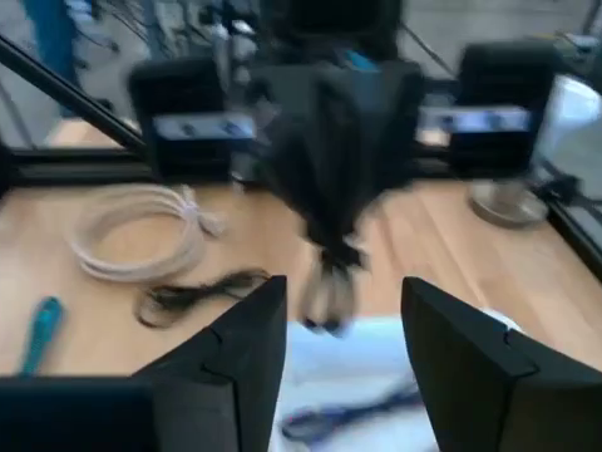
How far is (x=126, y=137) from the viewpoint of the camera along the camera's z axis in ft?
1.675

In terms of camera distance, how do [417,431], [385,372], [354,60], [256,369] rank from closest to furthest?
[256,369] → [354,60] → [417,431] → [385,372]

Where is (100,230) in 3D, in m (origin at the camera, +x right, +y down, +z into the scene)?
(-0.236, 0.005, 0.487)

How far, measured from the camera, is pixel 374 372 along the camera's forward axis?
0.363 metres

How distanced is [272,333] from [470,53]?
0.157m

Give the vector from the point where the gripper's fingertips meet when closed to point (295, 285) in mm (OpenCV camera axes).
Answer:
(-19, 45, 329)

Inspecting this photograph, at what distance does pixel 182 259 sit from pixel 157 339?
0.326 ft

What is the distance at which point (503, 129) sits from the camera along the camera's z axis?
19.3 cm

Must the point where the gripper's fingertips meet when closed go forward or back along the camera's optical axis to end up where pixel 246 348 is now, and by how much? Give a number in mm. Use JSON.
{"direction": "back", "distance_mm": 42}

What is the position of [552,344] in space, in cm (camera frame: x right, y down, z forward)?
(24.9, 11.8, 39.9)

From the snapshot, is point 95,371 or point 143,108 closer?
point 143,108

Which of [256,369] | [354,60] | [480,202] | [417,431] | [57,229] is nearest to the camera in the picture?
[256,369]

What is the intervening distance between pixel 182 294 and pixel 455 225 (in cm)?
34.7

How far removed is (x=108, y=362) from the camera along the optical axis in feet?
1.191

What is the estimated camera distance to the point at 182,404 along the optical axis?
0.040 m

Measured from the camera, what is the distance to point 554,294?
448 mm

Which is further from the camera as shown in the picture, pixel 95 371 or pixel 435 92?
pixel 95 371

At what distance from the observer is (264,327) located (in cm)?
7.6

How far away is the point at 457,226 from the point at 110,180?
45.9cm

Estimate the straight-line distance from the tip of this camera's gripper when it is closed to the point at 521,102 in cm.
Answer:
13.7

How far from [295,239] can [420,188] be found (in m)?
0.211

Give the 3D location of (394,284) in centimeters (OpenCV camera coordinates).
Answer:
(10.2, 6.4, 44.7)

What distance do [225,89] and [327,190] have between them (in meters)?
0.101

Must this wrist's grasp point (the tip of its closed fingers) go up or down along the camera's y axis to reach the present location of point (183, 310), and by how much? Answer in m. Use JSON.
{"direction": "down", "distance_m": 0.065}

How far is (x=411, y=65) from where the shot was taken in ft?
0.546

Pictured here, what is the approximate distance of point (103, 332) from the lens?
0.386m

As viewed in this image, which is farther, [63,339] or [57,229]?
[57,229]
